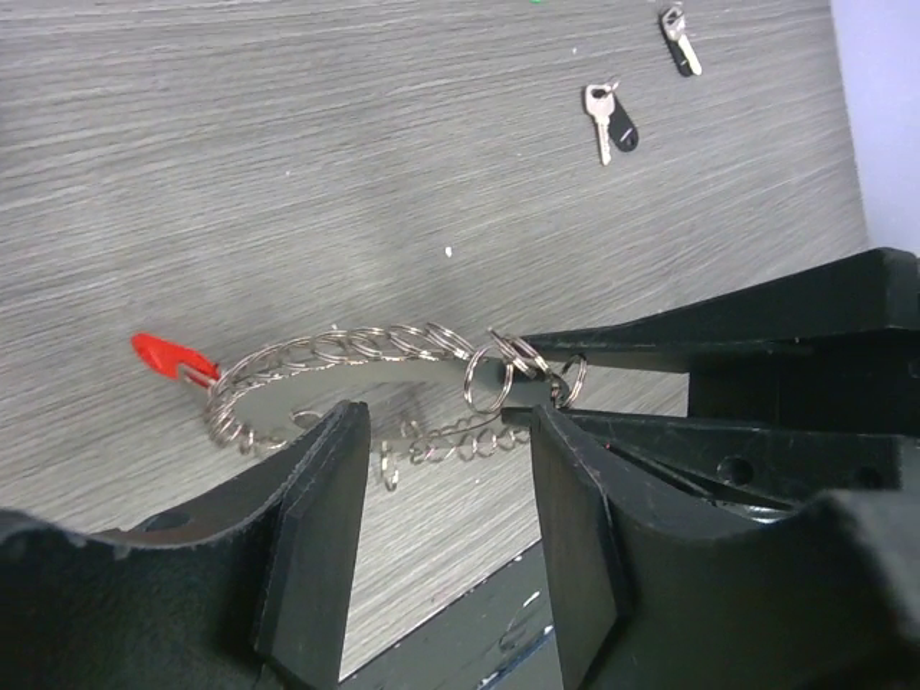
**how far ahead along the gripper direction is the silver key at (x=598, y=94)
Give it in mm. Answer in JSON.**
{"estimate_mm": 293}

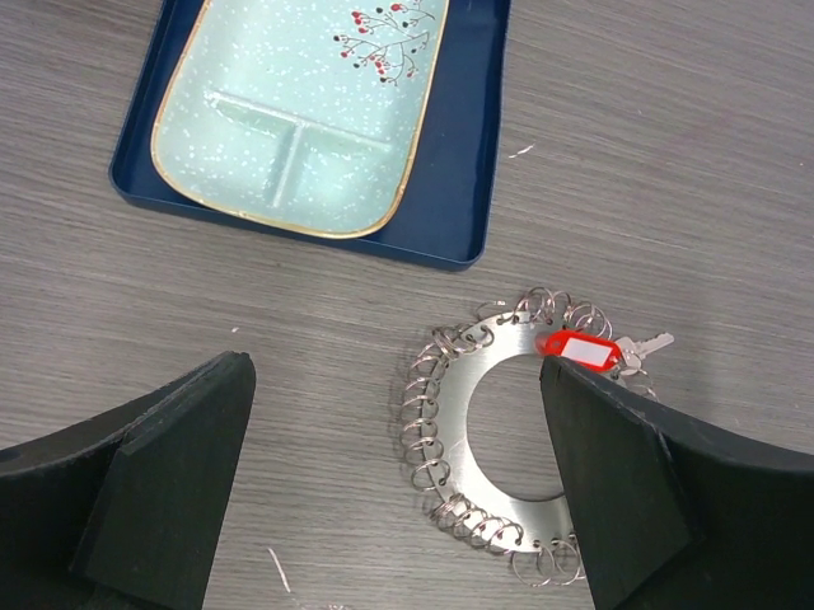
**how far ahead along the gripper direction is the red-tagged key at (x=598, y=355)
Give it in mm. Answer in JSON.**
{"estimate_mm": 89}

